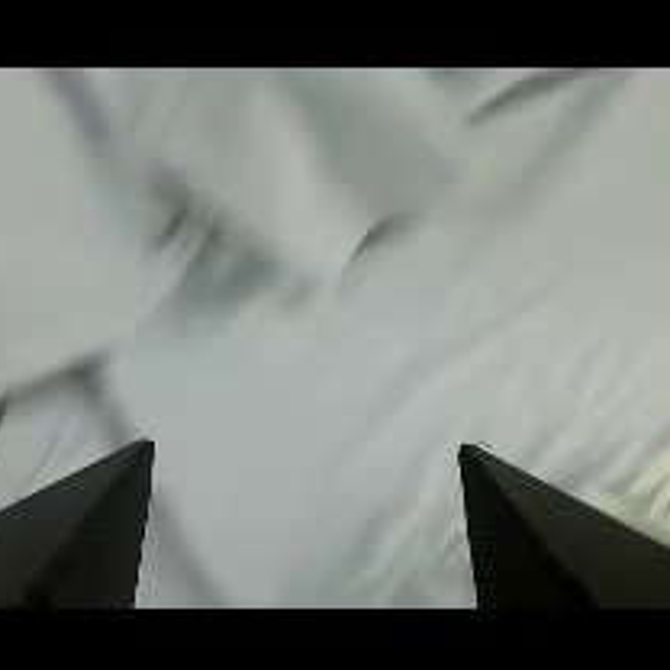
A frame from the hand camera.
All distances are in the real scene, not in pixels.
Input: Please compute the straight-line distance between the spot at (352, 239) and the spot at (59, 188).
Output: 0.119 m
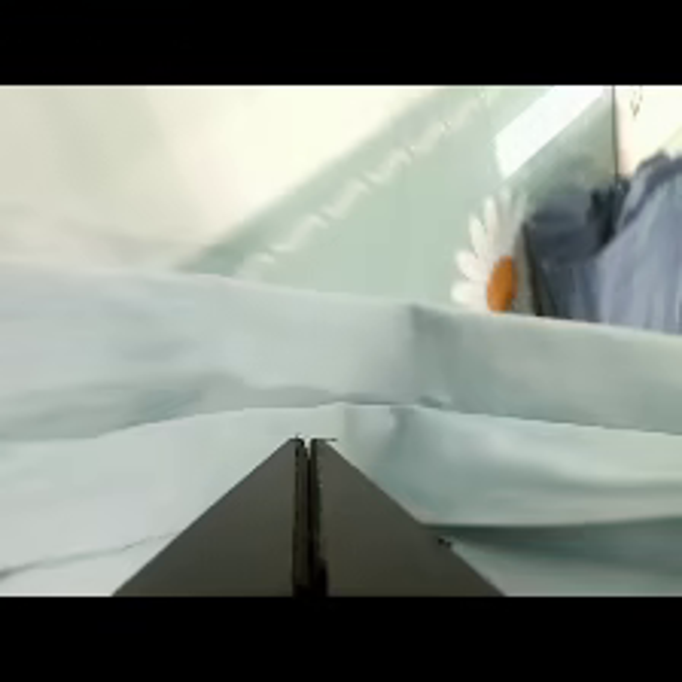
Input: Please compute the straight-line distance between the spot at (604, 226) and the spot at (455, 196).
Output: 0.187 m
